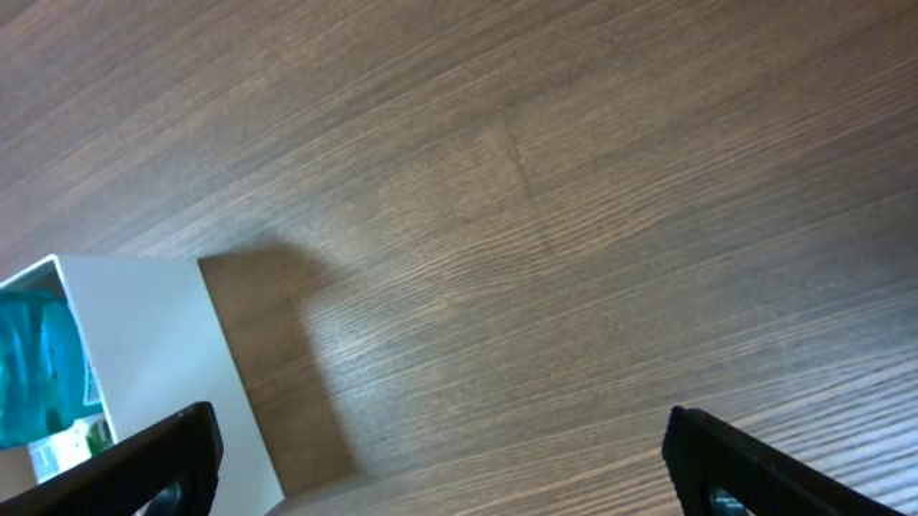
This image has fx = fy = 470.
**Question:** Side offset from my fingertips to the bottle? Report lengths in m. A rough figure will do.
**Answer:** 0.20 metres left, more or less.

